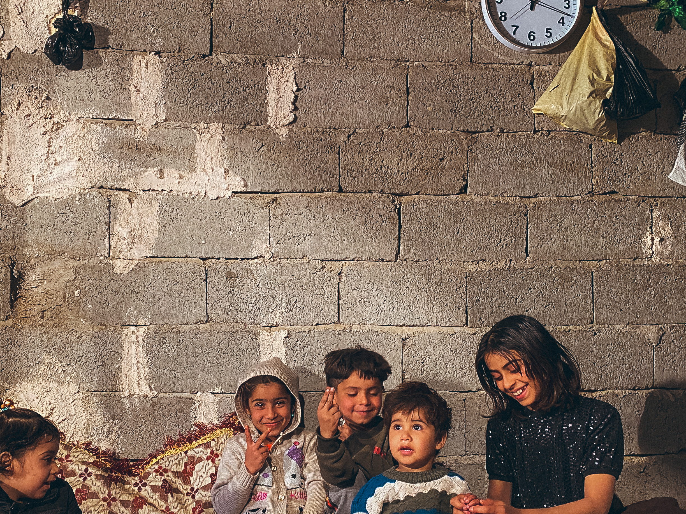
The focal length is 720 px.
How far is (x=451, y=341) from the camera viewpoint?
3596 mm

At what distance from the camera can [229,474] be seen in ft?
9.70

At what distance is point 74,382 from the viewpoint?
134 inches

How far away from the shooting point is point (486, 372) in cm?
272

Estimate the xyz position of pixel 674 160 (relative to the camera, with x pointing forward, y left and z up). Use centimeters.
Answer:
(378, -169, 48)

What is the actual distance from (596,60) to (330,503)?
2.44 metres

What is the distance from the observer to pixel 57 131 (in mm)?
3484

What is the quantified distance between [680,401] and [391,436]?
76.5 inches

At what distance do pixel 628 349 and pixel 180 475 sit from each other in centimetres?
231

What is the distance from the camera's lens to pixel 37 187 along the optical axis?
346 cm

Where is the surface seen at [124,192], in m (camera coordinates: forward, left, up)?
(3.50, 1.06, 0.31)

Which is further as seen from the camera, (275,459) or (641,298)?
(641,298)

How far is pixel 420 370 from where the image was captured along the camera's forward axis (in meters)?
3.58

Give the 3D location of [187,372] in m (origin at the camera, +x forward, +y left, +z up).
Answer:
(3.46, 0.76, -0.57)

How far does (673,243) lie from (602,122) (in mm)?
743

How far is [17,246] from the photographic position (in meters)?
3.44

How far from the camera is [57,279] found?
3.45 m

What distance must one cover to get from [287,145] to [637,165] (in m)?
1.80

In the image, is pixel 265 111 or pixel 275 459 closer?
pixel 275 459

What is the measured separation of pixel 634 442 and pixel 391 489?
1.76m
